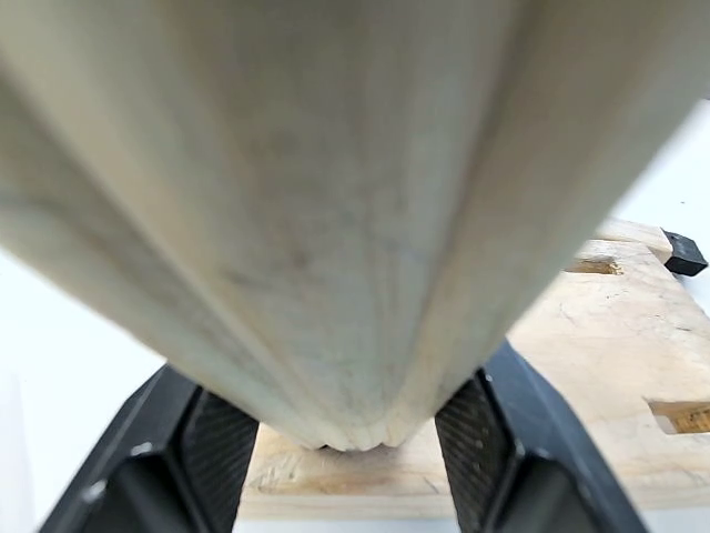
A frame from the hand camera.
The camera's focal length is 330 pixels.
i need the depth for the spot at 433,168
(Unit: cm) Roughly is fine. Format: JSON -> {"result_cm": 3}
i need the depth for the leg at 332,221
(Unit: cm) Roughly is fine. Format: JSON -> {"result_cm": 4}
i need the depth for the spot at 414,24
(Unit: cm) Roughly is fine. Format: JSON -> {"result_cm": 3}
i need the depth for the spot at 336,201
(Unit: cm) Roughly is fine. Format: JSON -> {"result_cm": 4}
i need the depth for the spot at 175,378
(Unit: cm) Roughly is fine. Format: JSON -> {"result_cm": 6}
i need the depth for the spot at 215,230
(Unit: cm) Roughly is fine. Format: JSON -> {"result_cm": 4}
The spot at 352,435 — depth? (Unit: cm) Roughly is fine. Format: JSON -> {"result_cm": 8}
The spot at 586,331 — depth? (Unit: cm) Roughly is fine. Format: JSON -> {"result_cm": 13}
